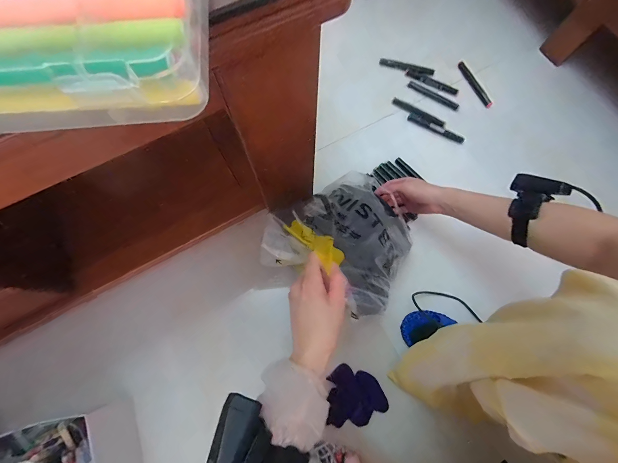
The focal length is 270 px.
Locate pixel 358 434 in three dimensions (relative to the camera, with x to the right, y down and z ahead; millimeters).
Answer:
(91, 375, 507)

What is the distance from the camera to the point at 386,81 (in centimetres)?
73.9

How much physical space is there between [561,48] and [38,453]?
4.559 ft

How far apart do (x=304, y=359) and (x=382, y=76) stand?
2.413ft

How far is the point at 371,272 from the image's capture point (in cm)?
42.4

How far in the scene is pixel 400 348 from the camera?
1.876 ft

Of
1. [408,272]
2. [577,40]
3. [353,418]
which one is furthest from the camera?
[577,40]

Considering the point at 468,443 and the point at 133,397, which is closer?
the point at 468,443

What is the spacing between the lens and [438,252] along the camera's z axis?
2.083ft

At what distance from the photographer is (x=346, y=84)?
2.363 feet

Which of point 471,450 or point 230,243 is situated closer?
point 471,450

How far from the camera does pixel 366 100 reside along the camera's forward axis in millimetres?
732

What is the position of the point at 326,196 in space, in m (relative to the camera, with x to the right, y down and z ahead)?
(0.032, -0.062, 0.493)

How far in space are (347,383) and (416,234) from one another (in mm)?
355

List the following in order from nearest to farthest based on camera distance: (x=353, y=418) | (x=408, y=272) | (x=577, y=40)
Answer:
(x=353, y=418)
(x=408, y=272)
(x=577, y=40)

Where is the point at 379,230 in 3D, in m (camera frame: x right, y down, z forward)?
(0.120, -0.002, 0.467)

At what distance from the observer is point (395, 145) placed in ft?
2.44

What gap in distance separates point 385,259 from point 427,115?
1.567 ft

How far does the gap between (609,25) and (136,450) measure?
1356 millimetres

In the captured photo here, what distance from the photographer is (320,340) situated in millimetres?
307

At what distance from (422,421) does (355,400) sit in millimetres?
125

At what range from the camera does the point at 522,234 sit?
42.2cm

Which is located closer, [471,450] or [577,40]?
[471,450]
